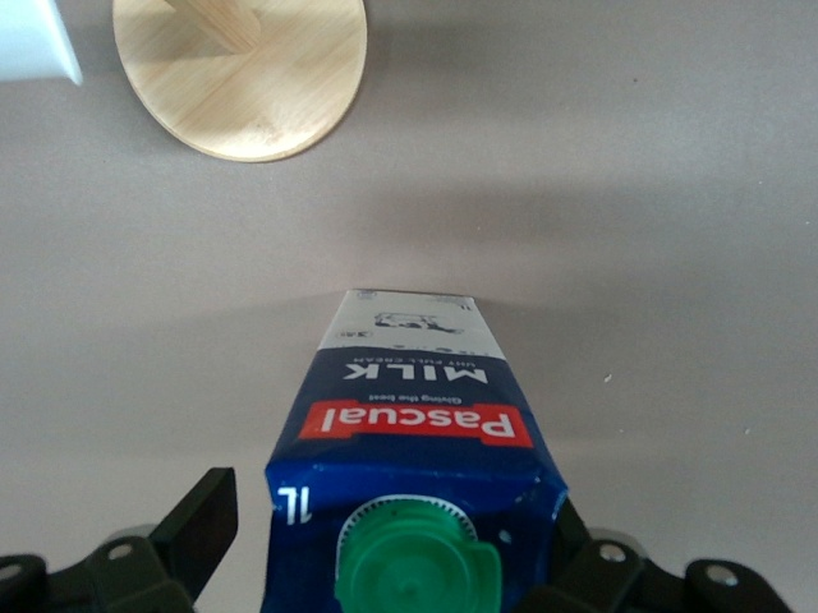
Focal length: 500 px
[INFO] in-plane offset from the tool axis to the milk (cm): right by 1, up by 3
